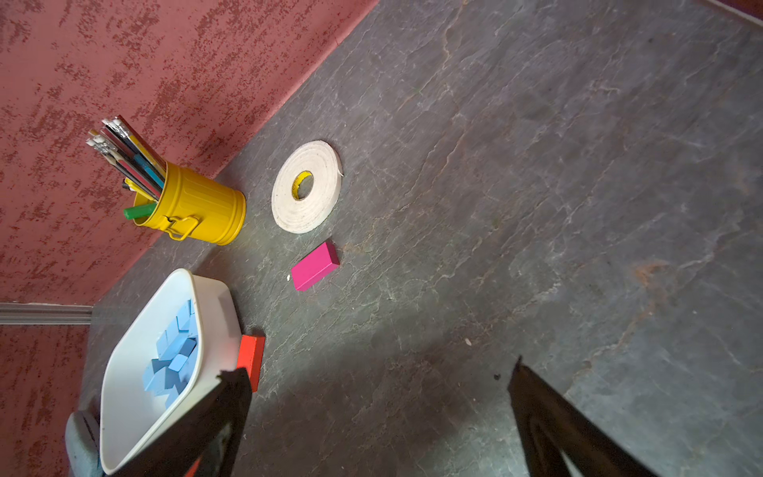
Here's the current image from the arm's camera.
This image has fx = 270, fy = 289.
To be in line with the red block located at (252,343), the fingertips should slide 157 millimeters left.
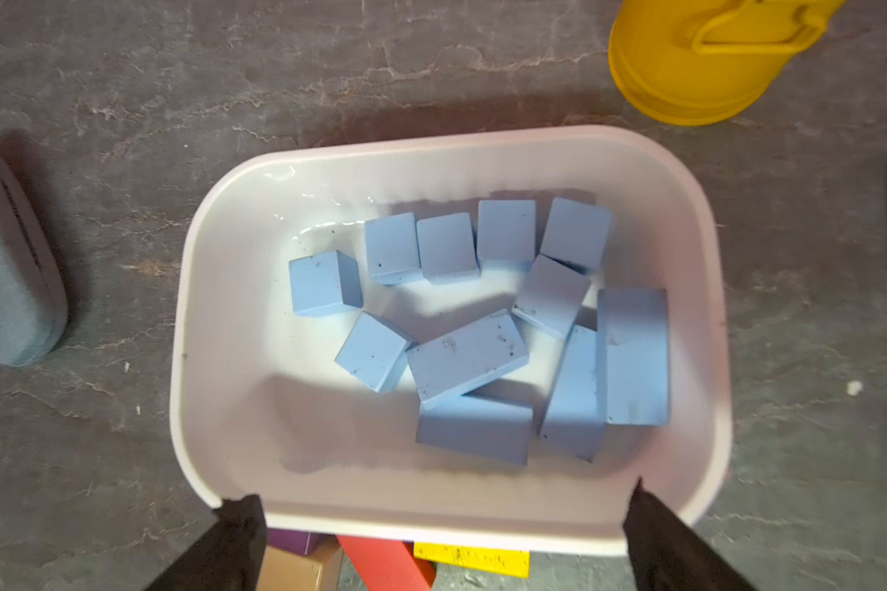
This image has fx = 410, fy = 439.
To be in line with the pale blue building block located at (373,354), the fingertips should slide 37 millimeters left.
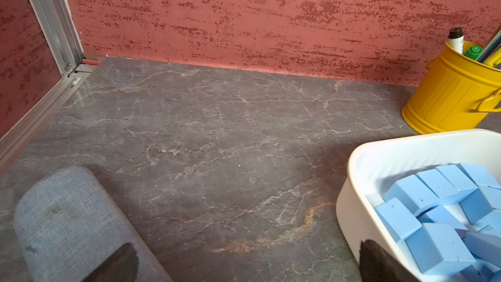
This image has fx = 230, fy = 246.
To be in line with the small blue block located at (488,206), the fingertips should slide 246 millimeters right.
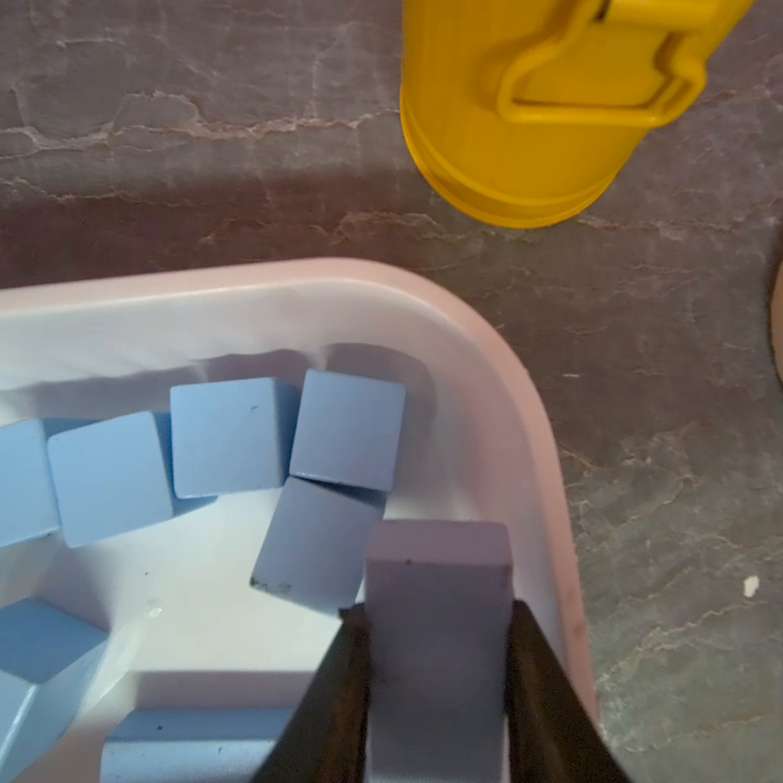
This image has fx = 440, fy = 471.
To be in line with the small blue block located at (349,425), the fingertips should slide 24 millimeters left.
